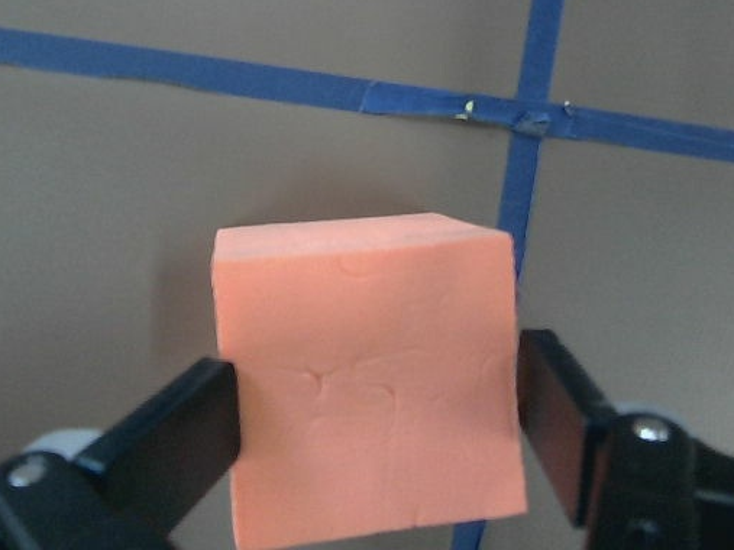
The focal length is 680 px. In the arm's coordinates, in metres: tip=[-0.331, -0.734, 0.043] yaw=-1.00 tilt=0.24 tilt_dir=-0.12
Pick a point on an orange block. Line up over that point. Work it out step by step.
Orange block: at (368, 377)
Spot straight below the gripper: (370, 364)
Gap right in the image ~ -0.003 m
Gap up in the image ~ 0.002 m
Image right, in the arm's axes = (cos(yaw), sin(yaw)) = (cos(-1.00), sin(-1.00)) = (0.540, -0.841)
Image up, in the arm's axes = (-sin(yaw), cos(yaw)) = (0.841, 0.540)
Move = gap right * image right + gap up * image up = -0.003 * (0.540, -0.841) + 0.002 * (0.841, 0.540) = (0.000, 0.004) m
New position = tip + move = (-0.331, -0.734) + (0.000, 0.004) = (-0.331, -0.730) m
Distance to move = sqrt(0.000**2 + 0.004**2) = 0.004 m
Lined up already (within 0.02 m)? 0.004 < 0.02, so yes
